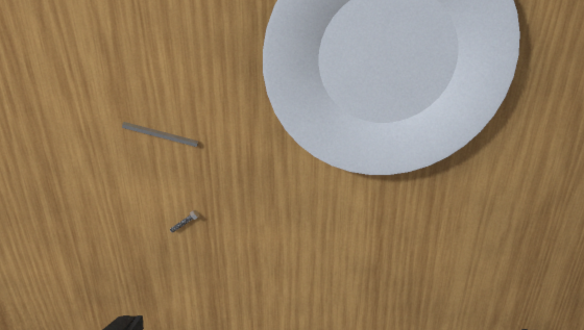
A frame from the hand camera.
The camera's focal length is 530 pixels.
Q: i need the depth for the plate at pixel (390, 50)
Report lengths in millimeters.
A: 338 mm.
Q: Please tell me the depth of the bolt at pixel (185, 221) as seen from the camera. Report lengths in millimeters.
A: Estimated at 398 mm.
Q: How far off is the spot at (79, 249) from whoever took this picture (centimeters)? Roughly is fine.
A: Its depth is about 41 cm.
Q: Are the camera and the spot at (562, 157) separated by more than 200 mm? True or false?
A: true
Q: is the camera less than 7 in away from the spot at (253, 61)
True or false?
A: false
